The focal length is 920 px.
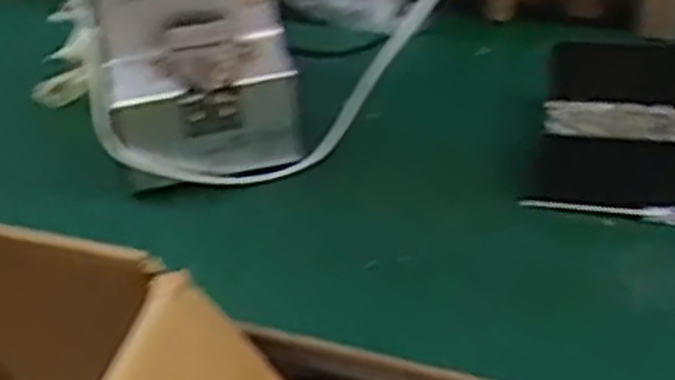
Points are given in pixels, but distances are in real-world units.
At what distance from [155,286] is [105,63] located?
209mm

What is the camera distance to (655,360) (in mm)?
574

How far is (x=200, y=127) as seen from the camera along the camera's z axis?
0.600 m

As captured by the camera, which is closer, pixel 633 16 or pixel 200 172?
pixel 200 172

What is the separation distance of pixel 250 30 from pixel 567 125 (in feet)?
0.769

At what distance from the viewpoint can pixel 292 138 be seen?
623 millimetres

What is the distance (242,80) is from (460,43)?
0.245 meters

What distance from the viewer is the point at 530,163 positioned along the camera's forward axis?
0.612 m

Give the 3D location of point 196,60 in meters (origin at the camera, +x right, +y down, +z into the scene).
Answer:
(-0.094, -0.086, 0.601)

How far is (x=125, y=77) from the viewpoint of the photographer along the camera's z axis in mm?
596

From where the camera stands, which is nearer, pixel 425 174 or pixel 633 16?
pixel 425 174

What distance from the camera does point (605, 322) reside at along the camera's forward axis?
58.0 centimetres

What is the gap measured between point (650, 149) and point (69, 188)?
1.376 feet

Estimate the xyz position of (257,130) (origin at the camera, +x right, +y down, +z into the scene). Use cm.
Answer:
(-5.4, -4.0, 61.4)

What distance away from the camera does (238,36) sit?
2.029 ft

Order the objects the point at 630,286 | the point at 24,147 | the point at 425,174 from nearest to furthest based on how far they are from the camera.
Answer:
the point at 630,286 < the point at 425,174 < the point at 24,147

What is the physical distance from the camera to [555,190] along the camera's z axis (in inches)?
23.75

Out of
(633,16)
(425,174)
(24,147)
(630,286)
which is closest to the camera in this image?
(630,286)

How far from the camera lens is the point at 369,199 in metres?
0.629

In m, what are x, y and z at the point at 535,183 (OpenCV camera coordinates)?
(0.127, -0.004, 0.606)

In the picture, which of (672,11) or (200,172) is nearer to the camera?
(200,172)

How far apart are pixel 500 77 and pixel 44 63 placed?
1.211ft

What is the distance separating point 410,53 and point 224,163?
20.9cm
